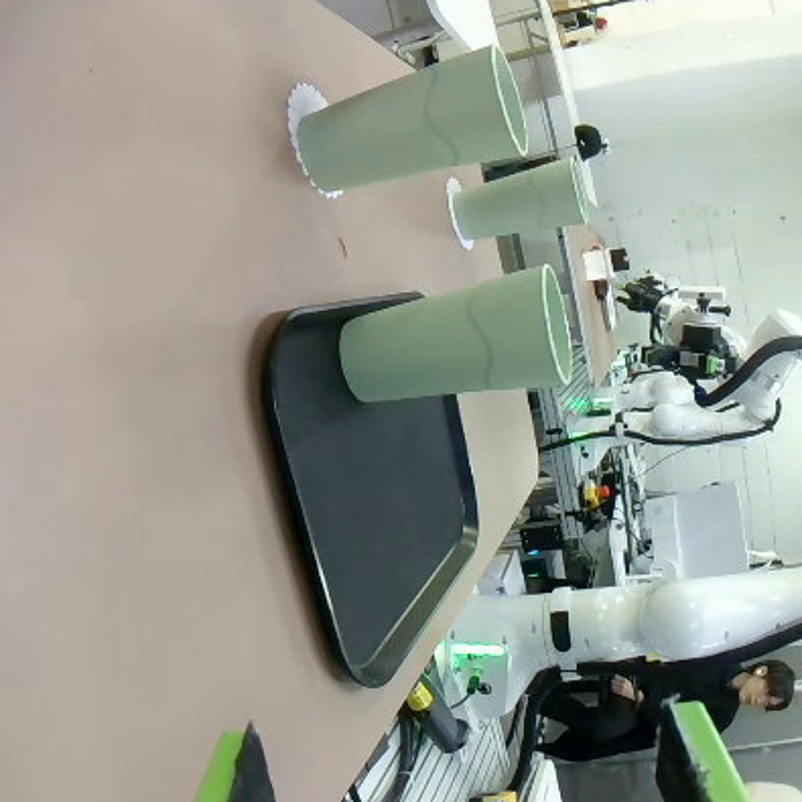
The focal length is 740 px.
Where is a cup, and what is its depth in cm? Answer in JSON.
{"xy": [500, 331], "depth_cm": 48.3}
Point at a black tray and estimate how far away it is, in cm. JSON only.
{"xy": [378, 472], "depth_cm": 57.0}
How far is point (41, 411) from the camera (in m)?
0.263
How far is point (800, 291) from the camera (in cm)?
500.1
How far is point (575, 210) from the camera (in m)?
0.836
